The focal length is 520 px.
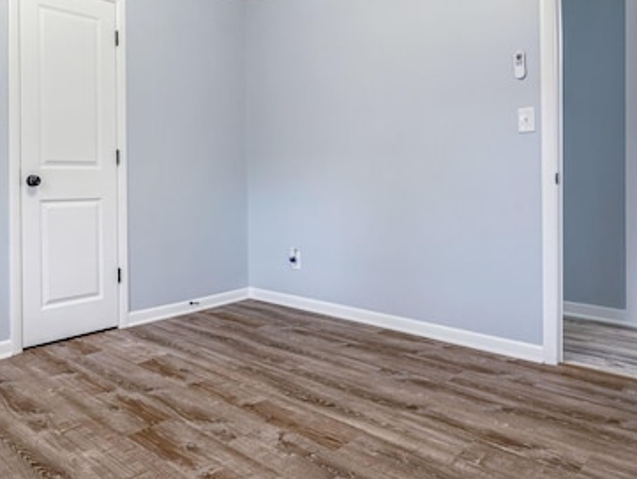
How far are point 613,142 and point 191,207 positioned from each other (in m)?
2.92

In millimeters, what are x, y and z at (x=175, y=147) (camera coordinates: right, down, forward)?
(-1029, -659, 3557)

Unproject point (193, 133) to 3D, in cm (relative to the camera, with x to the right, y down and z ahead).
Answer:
(-93, -79, 369)

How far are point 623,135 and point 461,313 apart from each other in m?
1.73

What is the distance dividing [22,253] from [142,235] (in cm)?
83

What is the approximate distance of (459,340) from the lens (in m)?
3.21

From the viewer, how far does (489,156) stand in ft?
9.95

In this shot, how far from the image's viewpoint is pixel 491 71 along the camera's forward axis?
2.98 metres

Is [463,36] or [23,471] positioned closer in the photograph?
[23,471]

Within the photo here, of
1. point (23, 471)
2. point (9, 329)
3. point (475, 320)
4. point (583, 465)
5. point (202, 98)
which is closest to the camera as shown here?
point (23, 471)

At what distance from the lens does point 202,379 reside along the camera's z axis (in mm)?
2504

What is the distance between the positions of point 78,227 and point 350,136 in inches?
74.0

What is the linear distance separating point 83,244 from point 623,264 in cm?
352

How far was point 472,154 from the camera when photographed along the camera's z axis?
3.09 meters

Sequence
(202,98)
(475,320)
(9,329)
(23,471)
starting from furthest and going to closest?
(202,98), (475,320), (9,329), (23,471)

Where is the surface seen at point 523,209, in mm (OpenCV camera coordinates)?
(1052, -173, 2947)

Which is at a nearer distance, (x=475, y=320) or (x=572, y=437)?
(x=572, y=437)

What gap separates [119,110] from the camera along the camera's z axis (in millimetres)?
3143

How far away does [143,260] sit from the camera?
3397 millimetres

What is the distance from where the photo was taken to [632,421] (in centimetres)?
230

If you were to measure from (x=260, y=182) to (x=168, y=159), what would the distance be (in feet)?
2.73

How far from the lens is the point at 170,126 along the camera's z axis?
11.5 ft

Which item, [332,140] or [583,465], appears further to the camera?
[332,140]
